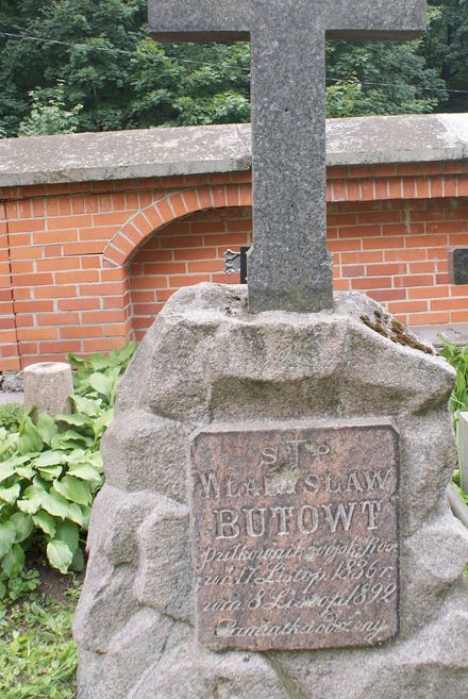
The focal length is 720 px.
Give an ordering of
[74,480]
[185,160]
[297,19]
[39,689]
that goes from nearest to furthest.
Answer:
1. [297,19]
2. [39,689]
3. [74,480]
4. [185,160]

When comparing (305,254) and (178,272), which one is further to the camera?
(178,272)

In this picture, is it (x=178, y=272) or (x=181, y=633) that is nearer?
(x=181, y=633)

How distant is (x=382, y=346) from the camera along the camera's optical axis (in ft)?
6.42

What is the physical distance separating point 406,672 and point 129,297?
319cm

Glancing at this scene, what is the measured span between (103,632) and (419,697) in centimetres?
92

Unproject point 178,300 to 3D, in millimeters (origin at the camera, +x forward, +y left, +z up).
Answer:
(2131, 166, 147)

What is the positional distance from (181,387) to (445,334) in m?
3.22

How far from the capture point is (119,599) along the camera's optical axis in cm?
211

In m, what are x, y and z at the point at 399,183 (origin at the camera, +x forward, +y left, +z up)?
(4.45, -1.05, 1.05)

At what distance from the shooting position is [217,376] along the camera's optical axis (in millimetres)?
1952

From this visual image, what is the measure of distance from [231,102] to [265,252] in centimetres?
1178

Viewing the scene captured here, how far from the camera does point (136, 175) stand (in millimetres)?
4287

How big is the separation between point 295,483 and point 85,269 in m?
2.86

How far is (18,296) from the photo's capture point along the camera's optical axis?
15.0 ft

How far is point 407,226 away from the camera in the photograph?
475 centimetres

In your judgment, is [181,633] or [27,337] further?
[27,337]

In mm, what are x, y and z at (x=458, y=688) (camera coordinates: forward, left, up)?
(2104, -648, -973)

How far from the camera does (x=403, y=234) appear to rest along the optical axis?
15.6 ft

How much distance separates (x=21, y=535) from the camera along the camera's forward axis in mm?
2879

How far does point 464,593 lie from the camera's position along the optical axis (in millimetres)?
2153

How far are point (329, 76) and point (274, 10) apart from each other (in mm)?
14358

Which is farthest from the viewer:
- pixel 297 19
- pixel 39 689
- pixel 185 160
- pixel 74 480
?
pixel 185 160
